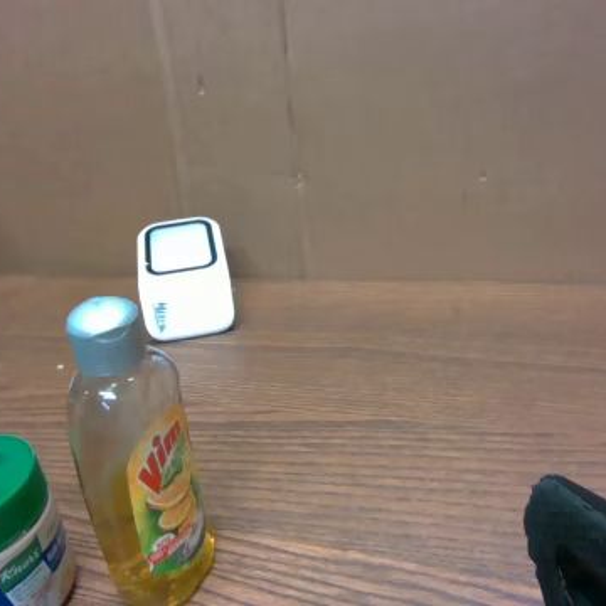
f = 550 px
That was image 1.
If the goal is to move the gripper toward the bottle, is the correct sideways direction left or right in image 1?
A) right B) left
B) left
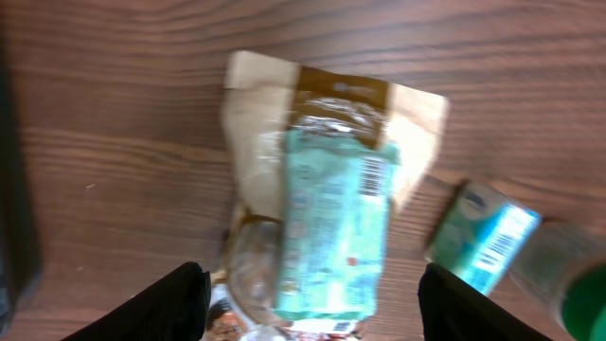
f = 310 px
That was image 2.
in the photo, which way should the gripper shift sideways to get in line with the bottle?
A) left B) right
B) right
